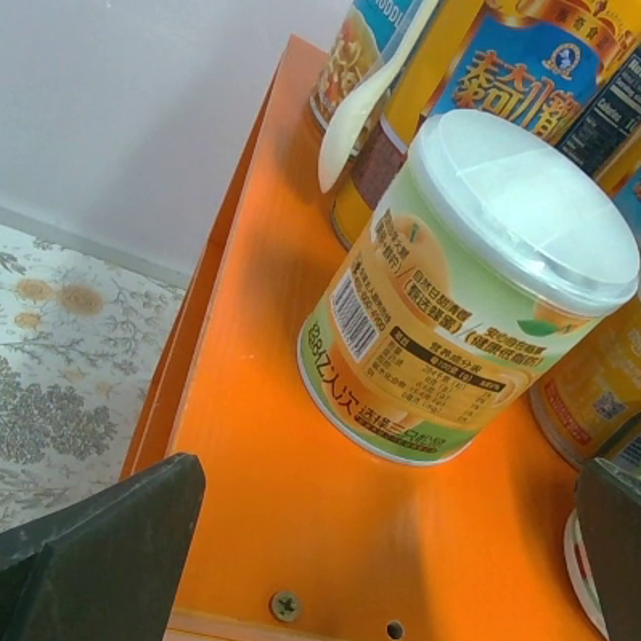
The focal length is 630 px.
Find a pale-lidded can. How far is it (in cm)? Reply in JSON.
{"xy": [492, 257], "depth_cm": 14.9}
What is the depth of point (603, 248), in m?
0.171
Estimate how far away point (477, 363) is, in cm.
17.3
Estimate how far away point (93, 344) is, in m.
0.583
